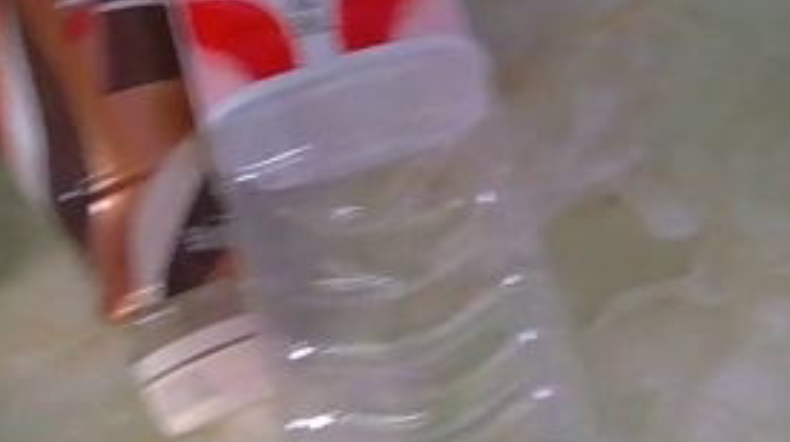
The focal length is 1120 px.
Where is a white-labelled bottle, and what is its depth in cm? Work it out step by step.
Pixel: (409, 167)
Opposite edges: (216, 161), (490, 84)
Size in pixels = √((490 − 216)² + (161 − 84)²) = 285 px
True size ≈ 5.7 cm
Distance from the camera = focal length × true size ÷ size in pixels = 1120 × 5.7 ÷ 285 = 22.4 cm
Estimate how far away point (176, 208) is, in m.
0.240
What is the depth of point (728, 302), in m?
0.260
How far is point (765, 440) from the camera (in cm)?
25.4
